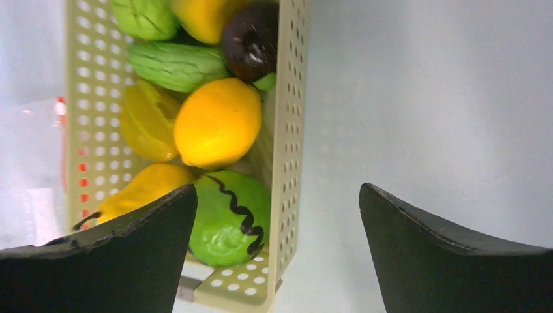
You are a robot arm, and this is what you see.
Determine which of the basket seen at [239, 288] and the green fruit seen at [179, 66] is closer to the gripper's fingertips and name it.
The basket
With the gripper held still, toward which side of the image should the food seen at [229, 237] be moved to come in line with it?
Right
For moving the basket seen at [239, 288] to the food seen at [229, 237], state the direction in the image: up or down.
Up
